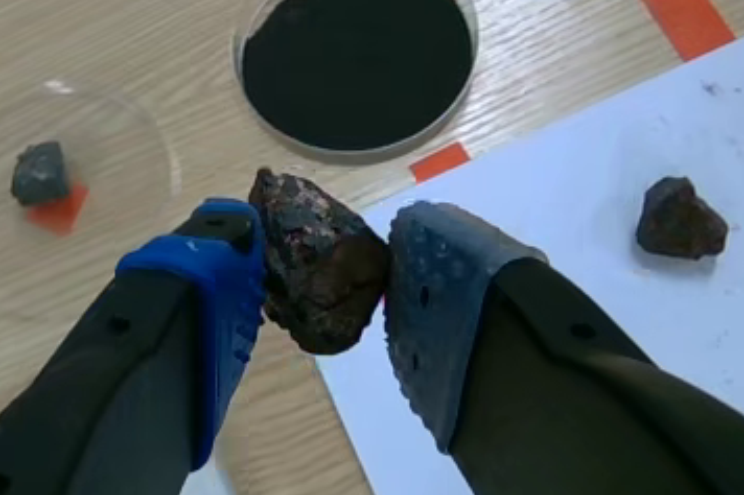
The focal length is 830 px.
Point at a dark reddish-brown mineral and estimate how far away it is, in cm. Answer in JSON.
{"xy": [678, 224], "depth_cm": 25.4}
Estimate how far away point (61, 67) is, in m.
0.323
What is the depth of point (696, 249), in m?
0.255
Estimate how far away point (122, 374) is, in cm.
9.3
